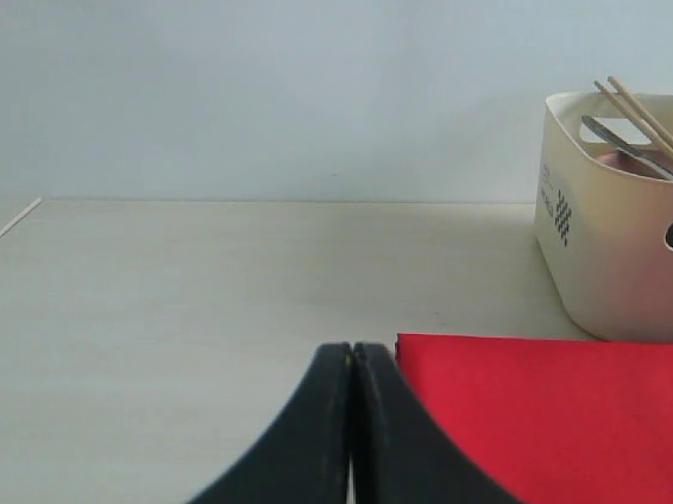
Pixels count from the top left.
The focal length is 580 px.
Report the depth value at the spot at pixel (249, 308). About 50.5 centimeters.
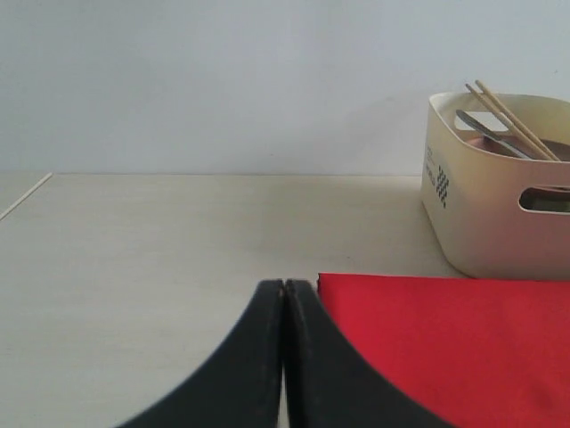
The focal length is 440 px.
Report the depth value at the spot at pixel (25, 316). About 41.5 centimeters.
